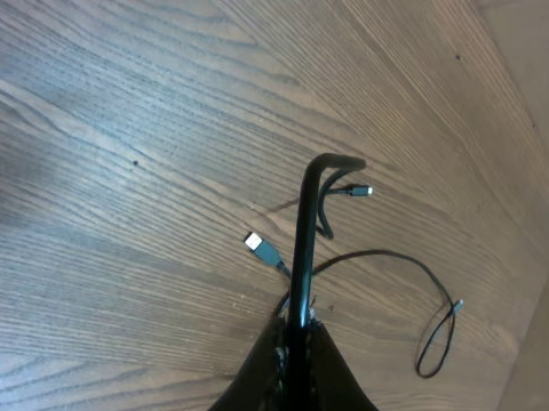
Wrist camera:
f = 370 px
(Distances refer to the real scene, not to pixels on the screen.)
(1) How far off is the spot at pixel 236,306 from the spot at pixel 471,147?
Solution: About 431 mm.
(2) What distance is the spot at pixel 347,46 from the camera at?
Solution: About 365 mm.
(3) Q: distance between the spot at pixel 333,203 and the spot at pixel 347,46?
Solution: About 161 mm.
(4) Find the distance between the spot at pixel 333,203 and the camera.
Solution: About 402 mm.
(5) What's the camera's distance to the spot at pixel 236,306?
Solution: About 357 mm.
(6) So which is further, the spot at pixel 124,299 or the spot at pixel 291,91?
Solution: The spot at pixel 291,91.
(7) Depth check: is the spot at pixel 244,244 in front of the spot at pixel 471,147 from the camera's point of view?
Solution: Yes.
